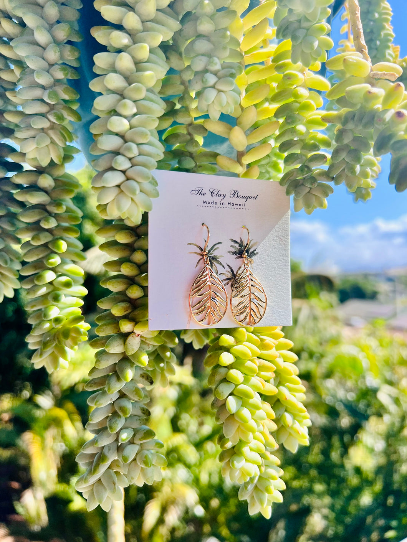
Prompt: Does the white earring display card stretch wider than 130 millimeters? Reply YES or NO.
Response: NO.

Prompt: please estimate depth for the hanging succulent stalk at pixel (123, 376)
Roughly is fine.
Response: 244 millimeters.

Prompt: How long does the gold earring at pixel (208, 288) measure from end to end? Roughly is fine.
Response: 60 millimeters.

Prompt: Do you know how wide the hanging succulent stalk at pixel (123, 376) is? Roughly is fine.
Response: 49 millimeters.

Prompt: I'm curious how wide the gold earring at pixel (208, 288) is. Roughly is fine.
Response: 19 millimeters.

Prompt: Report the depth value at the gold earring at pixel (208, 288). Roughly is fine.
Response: 261 millimeters.

